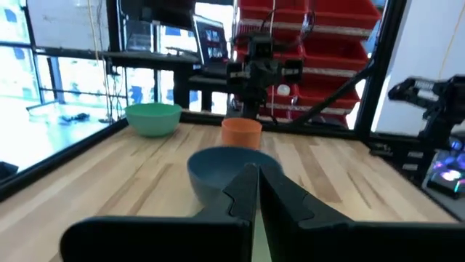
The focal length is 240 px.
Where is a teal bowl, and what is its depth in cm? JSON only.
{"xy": [152, 117], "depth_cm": 59.5}
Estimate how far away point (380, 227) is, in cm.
3.4
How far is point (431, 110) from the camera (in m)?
0.772
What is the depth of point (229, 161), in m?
0.434
